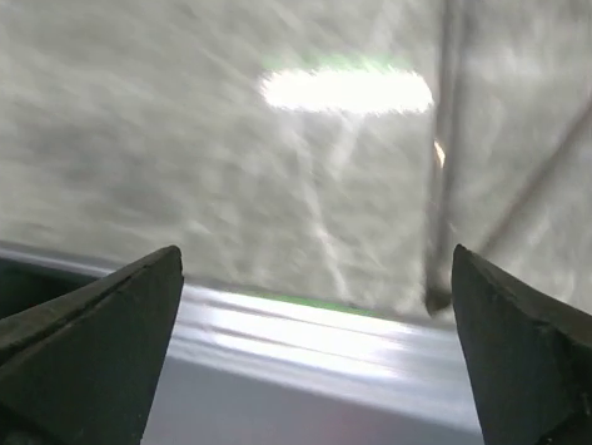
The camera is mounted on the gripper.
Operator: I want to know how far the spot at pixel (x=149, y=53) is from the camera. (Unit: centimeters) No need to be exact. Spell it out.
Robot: Thirty-three centimetres.
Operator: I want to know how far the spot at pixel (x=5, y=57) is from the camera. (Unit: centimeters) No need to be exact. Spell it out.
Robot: Thirty-eight centimetres.
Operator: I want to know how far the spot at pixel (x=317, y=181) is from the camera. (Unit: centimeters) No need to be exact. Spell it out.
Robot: Thirty-two centimetres.
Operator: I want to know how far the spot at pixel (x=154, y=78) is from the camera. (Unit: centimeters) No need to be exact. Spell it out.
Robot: Thirty-four centimetres.
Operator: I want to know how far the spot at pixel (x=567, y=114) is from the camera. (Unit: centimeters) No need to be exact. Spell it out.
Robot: Twenty-four centimetres.
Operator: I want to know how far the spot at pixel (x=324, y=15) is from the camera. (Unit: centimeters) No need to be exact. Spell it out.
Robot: Twenty-seven centimetres.
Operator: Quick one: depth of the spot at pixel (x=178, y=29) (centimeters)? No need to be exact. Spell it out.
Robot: Thirty-one centimetres.
